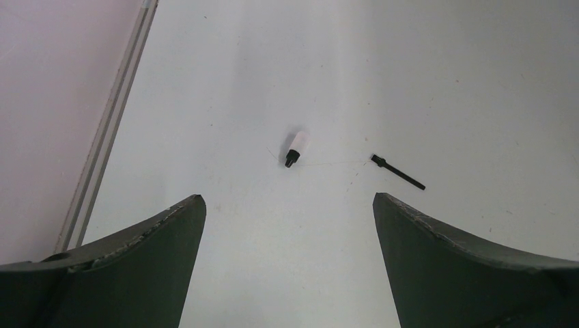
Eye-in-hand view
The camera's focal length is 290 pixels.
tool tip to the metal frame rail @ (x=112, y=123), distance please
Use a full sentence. Distance from the claw tips to the metal frame rail @ (x=112, y=123) is estimated at 44.9cm.
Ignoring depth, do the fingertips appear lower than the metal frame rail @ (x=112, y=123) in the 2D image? Yes.
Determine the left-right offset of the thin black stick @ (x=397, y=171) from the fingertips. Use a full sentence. The lateral move that lines the hand up with the thin black stick @ (x=397, y=171) is 14.6cm to the right.
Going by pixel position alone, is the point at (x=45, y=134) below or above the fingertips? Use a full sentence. In the picture, the point at (x=45, y=134) is above the fingertips.
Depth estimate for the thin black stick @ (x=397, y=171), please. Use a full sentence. The distance from the camera to the thin black stick @ (x=397, y=171) is 40.0cm.
